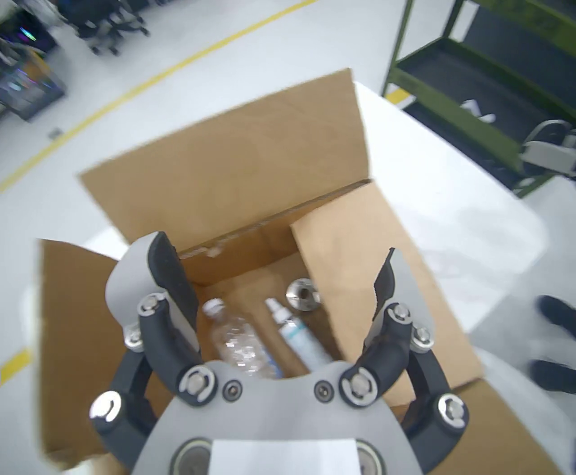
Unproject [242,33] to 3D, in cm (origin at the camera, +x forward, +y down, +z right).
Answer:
(176.1, -178.2, -32.5)

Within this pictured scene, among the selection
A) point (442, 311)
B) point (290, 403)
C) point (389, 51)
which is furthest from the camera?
point (389, 51)

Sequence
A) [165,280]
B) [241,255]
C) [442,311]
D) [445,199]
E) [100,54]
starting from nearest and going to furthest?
1. [165,280]
2. [442,311]
3. [241,255]
4. [445,199]
5. [100,54]

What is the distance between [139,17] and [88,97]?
1.138 metres

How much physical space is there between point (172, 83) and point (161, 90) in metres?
0.098

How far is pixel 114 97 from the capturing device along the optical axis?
1626mm

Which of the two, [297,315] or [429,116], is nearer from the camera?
[297,315]

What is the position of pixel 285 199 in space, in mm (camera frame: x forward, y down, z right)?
(268, -50, 7)

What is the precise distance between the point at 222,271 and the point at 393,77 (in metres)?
0.969

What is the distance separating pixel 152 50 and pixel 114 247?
233.6 cm

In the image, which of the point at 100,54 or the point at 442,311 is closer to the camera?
the point at 442,311

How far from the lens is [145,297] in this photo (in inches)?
3.12

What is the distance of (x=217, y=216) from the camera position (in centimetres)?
25.3

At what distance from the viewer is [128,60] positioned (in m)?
1.797

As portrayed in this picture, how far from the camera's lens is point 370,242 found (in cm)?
25.0

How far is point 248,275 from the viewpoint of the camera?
1.315ft

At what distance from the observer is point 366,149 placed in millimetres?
256

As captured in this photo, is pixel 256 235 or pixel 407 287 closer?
pixel 407 287

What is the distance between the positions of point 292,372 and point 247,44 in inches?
90.44

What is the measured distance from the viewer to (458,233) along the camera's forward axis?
1.281 feet

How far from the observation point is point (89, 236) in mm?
1198

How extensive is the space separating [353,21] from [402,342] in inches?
100.24

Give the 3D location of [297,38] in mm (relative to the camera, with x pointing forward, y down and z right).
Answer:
(1663, -1642, 142)
